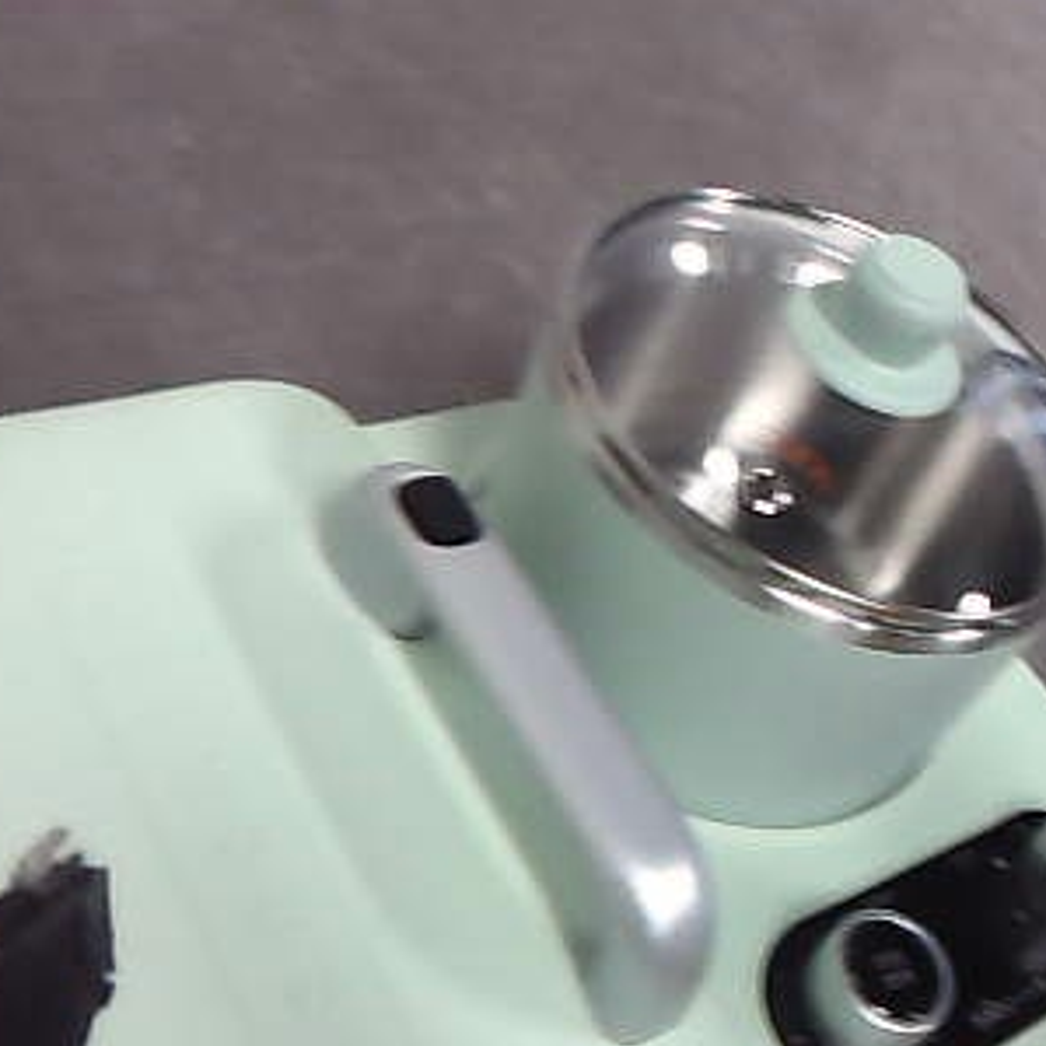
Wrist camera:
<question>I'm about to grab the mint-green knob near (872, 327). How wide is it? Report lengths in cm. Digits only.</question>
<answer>4.1</answer>
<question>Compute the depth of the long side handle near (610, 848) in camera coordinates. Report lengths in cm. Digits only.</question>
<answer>32.0</answer>
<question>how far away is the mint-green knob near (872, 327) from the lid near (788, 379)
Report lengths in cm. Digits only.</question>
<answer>2.7</answer>
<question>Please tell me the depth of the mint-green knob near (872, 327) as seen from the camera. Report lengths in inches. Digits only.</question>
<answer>15.4</answer>
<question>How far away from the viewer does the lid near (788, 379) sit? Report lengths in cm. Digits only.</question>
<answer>40.3</answer>
